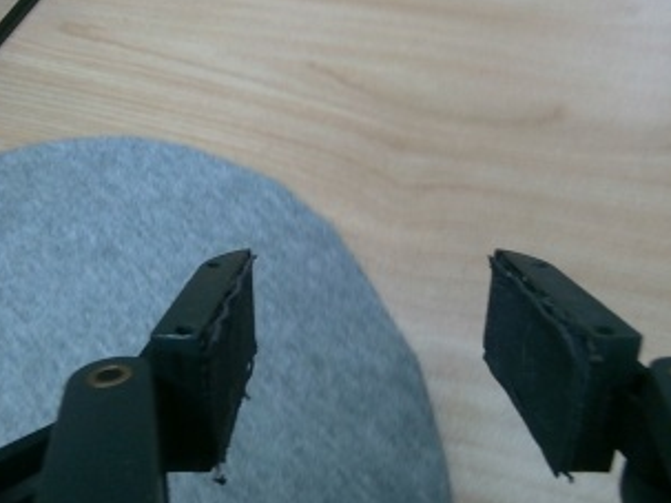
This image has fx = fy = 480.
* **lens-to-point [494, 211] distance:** 15.8cm
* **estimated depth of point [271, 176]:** 17.0cm
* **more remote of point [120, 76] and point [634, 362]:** point [120, 76]
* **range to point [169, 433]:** 7.1cm
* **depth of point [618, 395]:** 6.8cm
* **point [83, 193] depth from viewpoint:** 16.6cm
